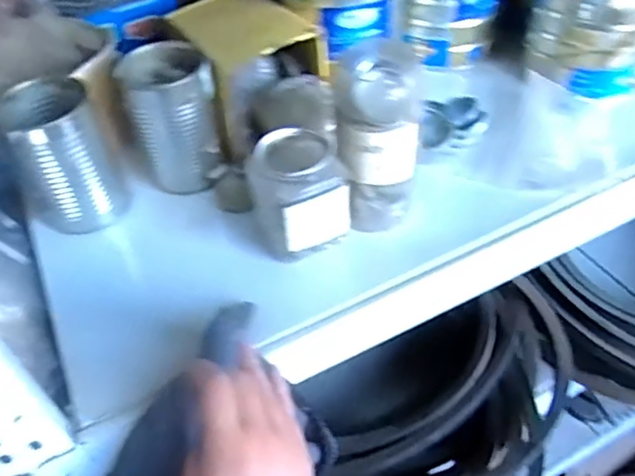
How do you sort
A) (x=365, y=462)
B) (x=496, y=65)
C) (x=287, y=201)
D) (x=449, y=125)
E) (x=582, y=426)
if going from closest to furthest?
1. (x=287, y=201)
2. (x=449, y=125)
3. (x=365, y=462)
4. (x=496, y=65)
5. (x=582, y=426)

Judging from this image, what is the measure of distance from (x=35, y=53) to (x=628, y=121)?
57.2 cm

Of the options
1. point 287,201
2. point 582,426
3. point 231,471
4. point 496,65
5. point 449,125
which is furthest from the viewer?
point 582,426

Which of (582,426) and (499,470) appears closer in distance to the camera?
(499,470)

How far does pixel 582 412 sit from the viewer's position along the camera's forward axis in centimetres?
105.2

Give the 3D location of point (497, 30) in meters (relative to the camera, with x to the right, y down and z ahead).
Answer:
(0.190, -0.220, 0.618)

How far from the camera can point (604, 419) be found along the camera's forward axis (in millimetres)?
1058

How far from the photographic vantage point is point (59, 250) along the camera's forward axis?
19.68 inches

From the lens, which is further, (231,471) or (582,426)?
(582,426)

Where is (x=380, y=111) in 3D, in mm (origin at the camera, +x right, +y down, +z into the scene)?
(43, -86, 400)

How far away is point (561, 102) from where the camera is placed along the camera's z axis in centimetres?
55.3

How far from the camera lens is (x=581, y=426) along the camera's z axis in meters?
1.060

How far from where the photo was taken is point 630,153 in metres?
0.532

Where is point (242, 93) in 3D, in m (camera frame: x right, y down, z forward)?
(-0.069, -0.134, 0.539)

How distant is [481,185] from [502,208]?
0.031m

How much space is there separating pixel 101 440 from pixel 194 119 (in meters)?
0.263

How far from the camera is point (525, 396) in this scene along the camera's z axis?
640 mm

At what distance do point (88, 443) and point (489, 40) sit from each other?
0.536 m

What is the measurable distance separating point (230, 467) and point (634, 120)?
0.479 metres

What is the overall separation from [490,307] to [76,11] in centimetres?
54.2

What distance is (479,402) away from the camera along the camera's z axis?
0.627m

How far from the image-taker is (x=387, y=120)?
402 millimetres
